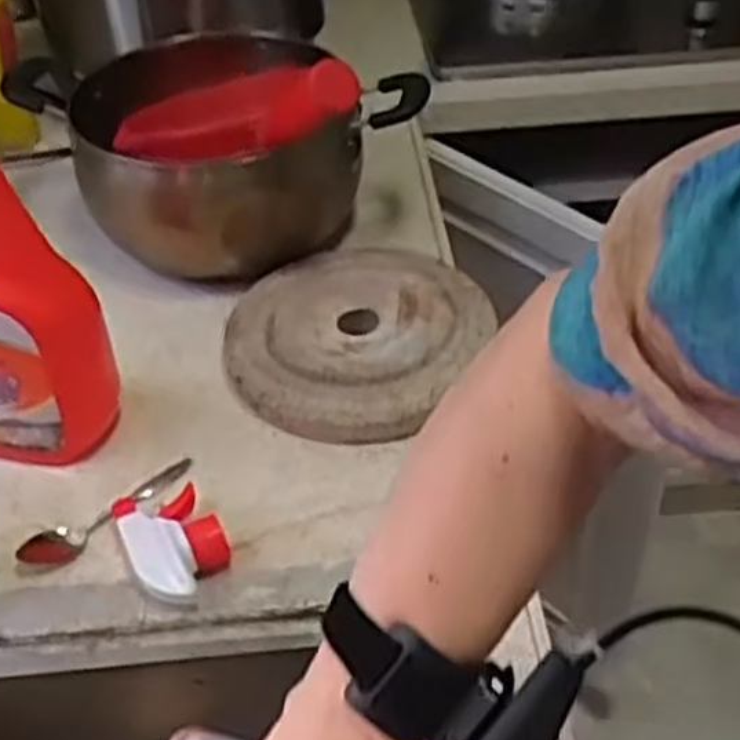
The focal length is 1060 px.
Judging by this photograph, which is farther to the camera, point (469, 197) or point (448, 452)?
point (469, 197)

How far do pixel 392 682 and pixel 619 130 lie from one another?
1.040 m

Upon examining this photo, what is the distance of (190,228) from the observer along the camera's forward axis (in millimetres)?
889

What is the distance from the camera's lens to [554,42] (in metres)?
1.444

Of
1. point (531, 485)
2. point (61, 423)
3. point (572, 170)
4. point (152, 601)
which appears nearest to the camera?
point (531, 485)

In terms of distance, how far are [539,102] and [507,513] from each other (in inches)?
37.71

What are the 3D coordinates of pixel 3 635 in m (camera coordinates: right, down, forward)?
(-0.223, 0.162, 0.647)

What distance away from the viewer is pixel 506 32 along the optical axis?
1.472 metres

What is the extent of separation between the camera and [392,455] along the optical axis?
760 mm

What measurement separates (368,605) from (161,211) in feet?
1.838

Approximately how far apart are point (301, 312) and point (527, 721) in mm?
479

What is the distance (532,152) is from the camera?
1.300m

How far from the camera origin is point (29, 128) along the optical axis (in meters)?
1.117

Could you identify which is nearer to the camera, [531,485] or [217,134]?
[531,485]

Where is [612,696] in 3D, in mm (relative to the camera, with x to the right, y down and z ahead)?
(342, 461, 1503)

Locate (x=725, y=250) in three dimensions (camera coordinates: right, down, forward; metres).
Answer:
(0.101, -0.034, 0.302)

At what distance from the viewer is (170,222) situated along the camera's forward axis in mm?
884

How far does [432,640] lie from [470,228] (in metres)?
0.895

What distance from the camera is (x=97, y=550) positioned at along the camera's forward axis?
27.27 inches

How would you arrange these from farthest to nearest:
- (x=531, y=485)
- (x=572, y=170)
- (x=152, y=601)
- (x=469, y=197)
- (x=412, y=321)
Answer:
(x=572, y=170) > (x=469, y=197) > (x=412, y=321) > (x=152, y=601) > (x=531, y=485)

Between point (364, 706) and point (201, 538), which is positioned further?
point (201, 538)

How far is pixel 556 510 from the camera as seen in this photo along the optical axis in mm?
378

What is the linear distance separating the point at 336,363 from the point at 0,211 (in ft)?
0.880
